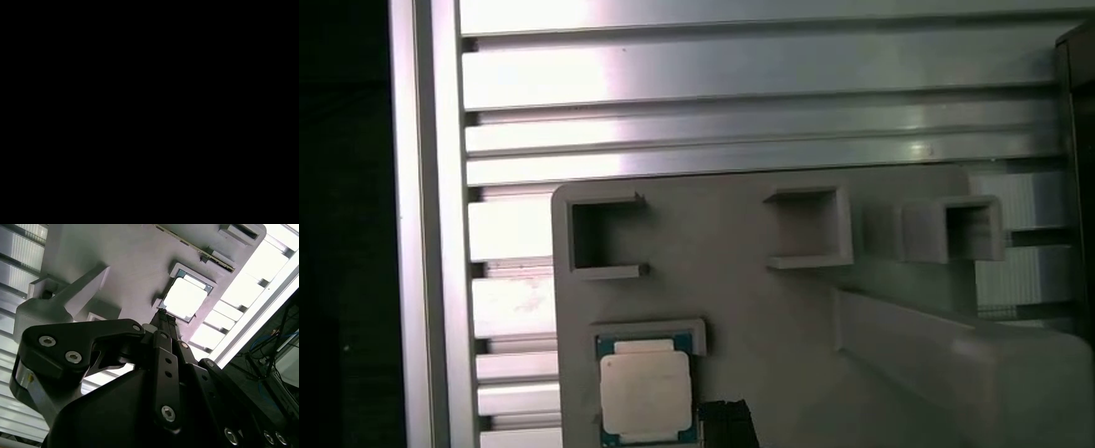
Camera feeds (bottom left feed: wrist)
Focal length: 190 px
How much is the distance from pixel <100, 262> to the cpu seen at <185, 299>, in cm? 11.2 centimetres
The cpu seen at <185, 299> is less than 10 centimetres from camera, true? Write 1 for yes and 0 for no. 0
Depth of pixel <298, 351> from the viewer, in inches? 43.6 inches
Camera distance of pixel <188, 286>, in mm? 217 millimetres
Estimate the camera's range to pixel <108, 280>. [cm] 23.2 centimetres
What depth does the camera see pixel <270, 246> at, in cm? 21.0 centimetres
